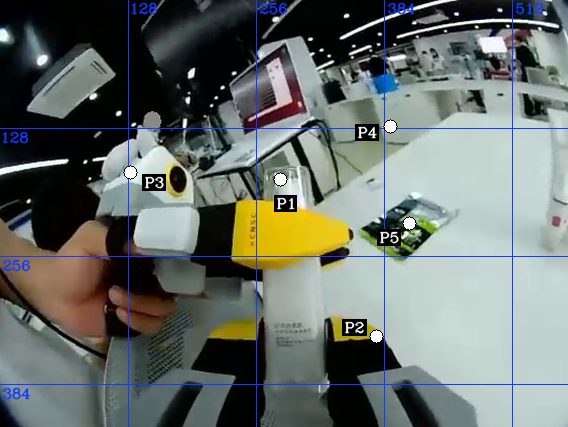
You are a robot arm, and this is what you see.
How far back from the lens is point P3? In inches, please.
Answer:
5.0
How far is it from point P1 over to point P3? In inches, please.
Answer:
4.2
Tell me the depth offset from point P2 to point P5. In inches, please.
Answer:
10.1
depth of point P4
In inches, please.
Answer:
103.1
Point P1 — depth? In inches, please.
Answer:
4.7
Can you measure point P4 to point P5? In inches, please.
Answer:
112.8
